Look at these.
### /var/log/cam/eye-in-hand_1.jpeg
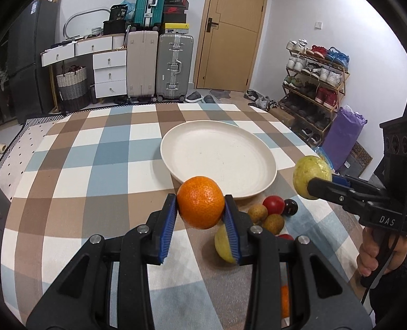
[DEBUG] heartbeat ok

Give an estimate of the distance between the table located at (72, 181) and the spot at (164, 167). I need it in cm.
15.6 cm
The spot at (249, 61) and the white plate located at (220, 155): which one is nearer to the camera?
The white plate located at (220, 155)
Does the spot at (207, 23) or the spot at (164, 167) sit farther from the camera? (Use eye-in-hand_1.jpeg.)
The spot at (207, 23)
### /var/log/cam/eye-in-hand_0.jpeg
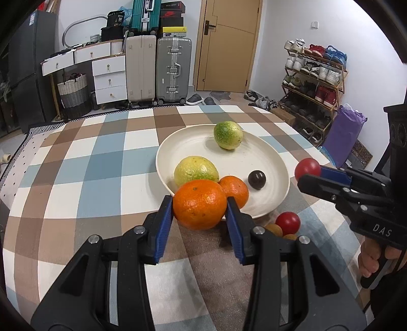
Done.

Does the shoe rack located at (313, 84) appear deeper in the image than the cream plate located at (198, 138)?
Yep
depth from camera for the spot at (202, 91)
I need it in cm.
209.6 cm
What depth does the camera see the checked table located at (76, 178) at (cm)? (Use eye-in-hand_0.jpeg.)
19.0 cm
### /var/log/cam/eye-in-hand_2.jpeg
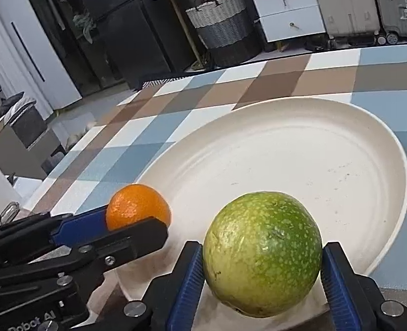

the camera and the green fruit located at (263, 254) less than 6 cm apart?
Nope
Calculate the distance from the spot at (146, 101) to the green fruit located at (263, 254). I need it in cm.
44.3 cm
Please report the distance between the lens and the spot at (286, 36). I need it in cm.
155.7 cm
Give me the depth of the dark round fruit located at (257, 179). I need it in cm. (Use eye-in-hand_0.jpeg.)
20.1 cm
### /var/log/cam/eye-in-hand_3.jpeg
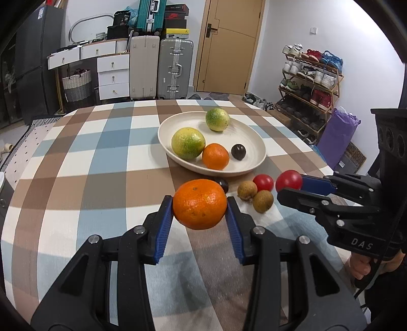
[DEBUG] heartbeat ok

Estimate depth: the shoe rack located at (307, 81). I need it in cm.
109.3 cm
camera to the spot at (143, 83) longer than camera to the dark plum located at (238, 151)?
Yep
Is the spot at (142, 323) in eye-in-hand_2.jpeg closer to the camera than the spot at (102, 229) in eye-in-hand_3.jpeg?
Yep
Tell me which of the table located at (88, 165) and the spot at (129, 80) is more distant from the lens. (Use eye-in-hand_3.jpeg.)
The spot at (129, 80)
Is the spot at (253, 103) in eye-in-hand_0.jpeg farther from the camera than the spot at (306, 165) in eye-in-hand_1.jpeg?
Yep
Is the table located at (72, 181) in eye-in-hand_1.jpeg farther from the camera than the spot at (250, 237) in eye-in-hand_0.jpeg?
Yep
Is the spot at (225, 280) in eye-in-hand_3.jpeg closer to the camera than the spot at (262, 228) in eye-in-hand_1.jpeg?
Nope
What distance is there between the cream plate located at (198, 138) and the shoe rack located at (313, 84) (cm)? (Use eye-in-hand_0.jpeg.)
157.9 cm
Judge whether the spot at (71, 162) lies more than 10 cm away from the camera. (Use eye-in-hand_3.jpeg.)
Yep
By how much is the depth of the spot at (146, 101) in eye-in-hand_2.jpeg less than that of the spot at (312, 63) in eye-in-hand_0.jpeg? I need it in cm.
51.1 cm
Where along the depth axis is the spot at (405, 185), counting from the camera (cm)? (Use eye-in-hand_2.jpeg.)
12.8 cm
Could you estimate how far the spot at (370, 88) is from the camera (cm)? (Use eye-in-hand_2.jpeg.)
25.5 cm
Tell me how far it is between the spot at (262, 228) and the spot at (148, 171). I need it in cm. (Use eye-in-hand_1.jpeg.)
19.9 cm
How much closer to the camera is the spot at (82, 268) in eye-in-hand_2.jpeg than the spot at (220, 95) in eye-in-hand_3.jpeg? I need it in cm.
207.4 cm
